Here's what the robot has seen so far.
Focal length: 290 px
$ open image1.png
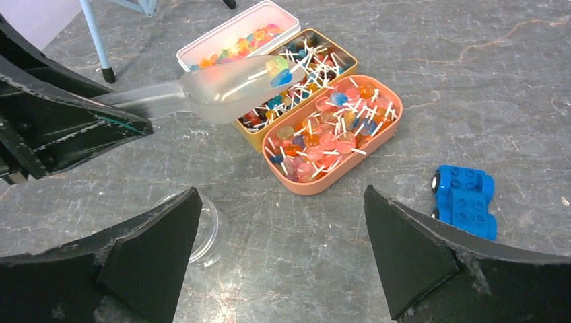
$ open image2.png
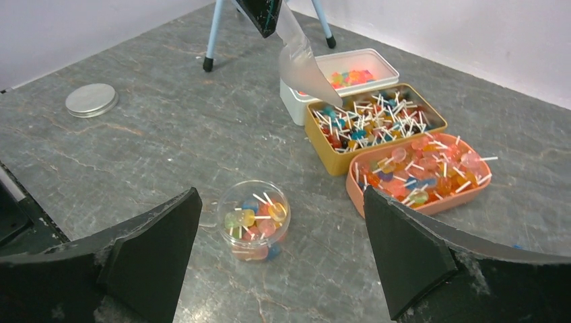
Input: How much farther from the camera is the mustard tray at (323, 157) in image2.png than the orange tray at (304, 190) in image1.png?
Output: 83 millimetres
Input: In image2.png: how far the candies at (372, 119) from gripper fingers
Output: about 361 millimetres
